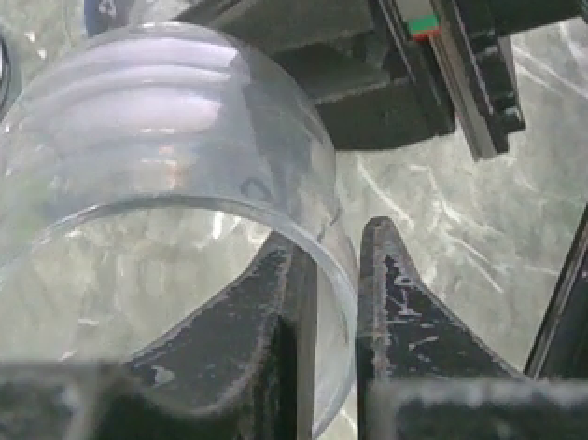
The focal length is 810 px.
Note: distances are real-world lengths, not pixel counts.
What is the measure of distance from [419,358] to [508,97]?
0.445 feet

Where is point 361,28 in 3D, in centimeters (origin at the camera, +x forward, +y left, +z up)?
(18.9, -1.6, 4.6)

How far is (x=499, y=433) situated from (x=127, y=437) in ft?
0.057

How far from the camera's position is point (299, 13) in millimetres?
189

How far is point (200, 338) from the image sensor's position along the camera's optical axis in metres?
0.093

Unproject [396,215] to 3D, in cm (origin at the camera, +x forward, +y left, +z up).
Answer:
(41.3, -5.4, 0.3)

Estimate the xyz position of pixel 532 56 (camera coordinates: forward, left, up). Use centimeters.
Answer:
(47.4, -14.7, 10.0)

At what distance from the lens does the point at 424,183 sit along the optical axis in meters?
0.424

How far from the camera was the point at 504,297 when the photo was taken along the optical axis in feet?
1.288

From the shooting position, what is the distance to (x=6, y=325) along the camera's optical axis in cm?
15.2

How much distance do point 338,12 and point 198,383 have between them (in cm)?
12.6

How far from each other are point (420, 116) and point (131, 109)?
78 mm

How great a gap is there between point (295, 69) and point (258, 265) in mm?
100

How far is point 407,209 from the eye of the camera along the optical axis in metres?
0.415

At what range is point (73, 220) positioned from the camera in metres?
0.142

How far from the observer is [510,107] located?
0.207 meters

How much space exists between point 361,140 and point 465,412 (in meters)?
0.179

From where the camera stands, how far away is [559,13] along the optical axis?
20.5 cm
